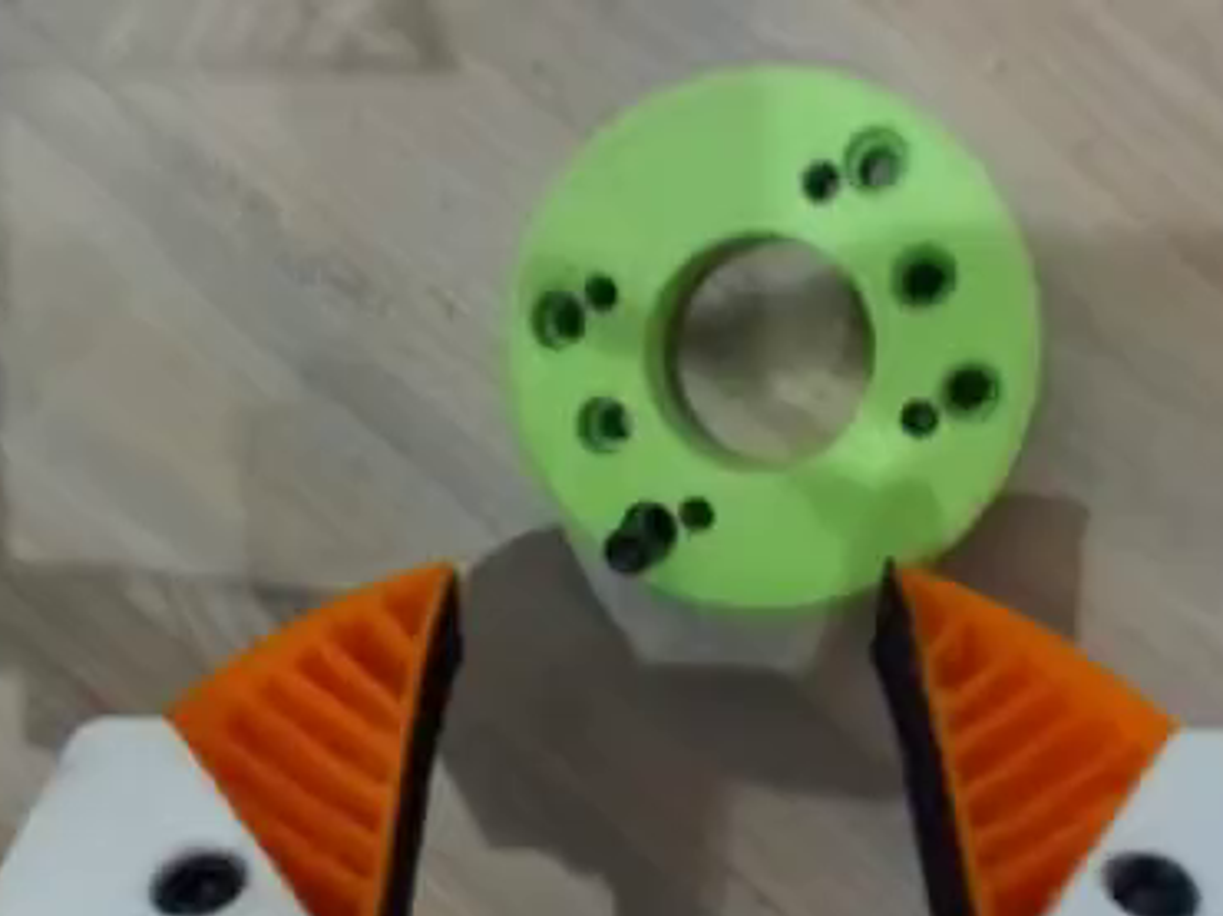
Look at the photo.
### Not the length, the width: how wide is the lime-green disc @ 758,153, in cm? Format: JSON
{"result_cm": 8.6}

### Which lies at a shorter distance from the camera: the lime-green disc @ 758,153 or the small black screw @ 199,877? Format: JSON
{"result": "small black screw"}

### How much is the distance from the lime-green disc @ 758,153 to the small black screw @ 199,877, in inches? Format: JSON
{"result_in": 5.3}

